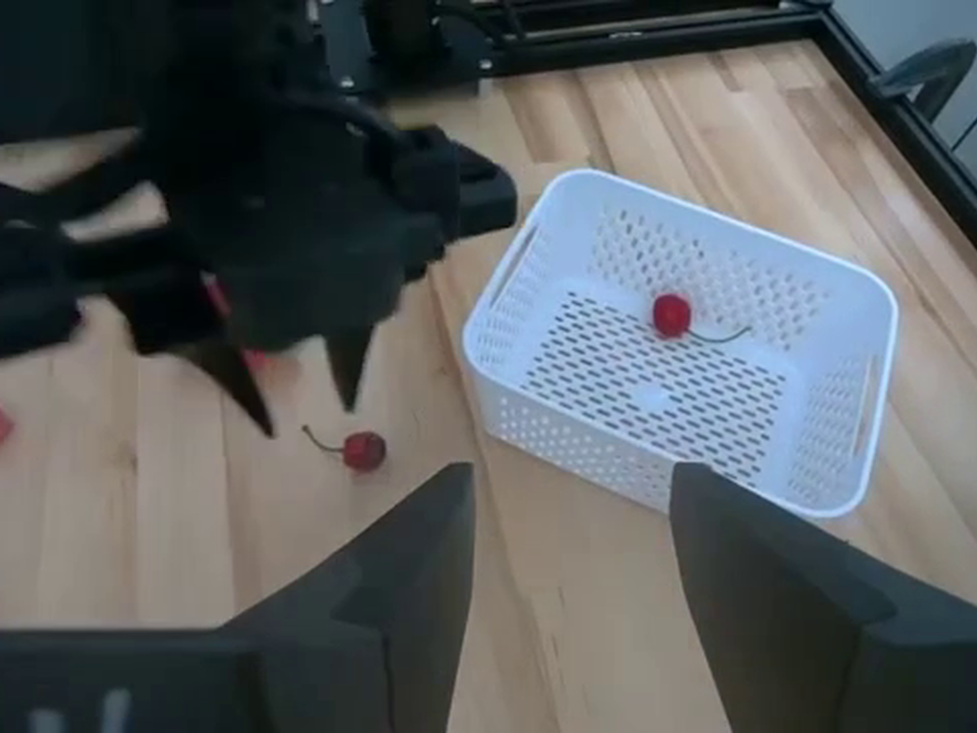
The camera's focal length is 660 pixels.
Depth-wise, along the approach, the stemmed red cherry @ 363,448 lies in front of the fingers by 0.222 m.
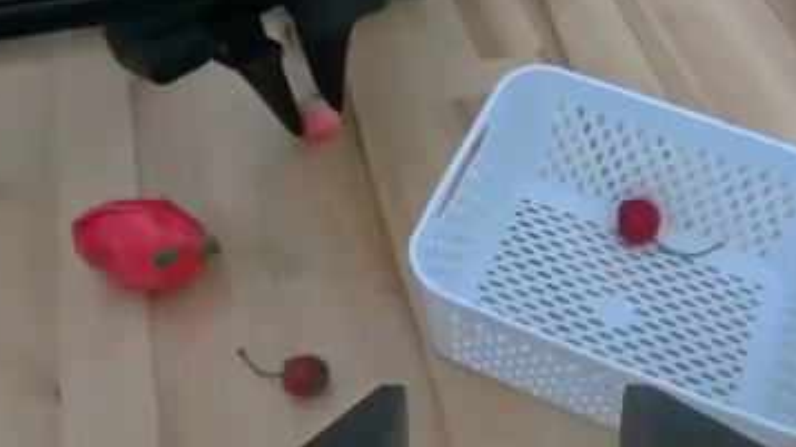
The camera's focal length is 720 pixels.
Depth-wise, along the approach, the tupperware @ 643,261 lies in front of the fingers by 0.292 m.
